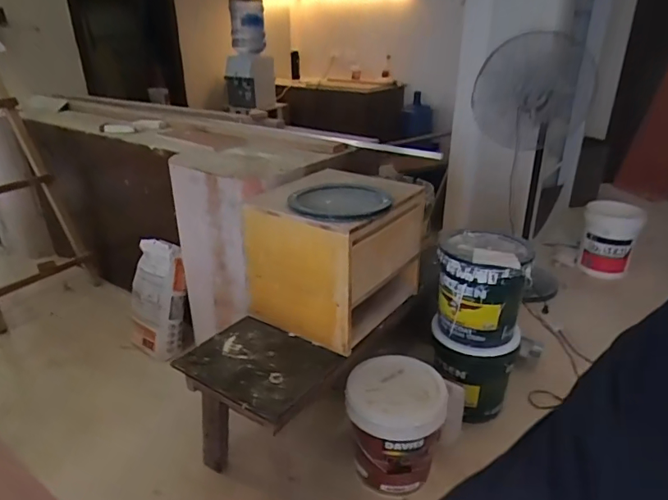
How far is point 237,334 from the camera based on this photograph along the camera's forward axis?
1531mm

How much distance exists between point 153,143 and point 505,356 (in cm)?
178.9

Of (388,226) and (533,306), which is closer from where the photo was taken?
(388,226)

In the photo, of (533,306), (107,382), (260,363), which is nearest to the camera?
(260,363)

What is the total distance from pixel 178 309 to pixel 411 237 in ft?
3.744

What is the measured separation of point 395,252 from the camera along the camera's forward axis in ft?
4.787

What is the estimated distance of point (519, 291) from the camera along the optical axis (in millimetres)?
1541

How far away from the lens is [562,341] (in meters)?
2.188

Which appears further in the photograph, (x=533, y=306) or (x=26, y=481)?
(x=533, y=306)

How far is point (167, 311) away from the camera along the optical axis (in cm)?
206.3

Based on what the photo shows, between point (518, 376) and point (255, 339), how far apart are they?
42.71 inches

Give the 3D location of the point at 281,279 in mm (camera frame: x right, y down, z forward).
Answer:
(-163, 94, 1524)

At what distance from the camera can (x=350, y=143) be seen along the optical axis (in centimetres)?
203.8

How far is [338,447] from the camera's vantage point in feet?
6.048

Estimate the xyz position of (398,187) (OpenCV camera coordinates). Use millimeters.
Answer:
(207, -202, 1563)

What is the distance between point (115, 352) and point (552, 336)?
200.0 centimetres

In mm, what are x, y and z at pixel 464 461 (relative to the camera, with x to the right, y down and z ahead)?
(478, 780, 1787)

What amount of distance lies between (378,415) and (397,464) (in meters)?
0.170

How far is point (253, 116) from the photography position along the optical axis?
256.5cm

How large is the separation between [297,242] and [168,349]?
1050mm

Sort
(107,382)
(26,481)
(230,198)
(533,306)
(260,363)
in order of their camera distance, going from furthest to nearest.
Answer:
(533,306)
(107,382)
(230,198)
(260,363)
(26,481)

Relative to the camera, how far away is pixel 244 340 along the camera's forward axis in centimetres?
150.4
